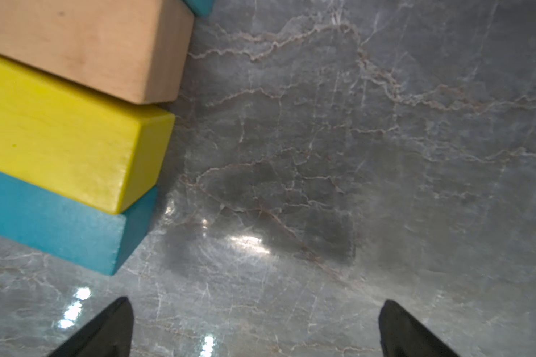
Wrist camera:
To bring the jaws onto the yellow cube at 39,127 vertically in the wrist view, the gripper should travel 6.8 cm up.
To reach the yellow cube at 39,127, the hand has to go left.
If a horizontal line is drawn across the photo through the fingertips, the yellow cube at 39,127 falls above it.
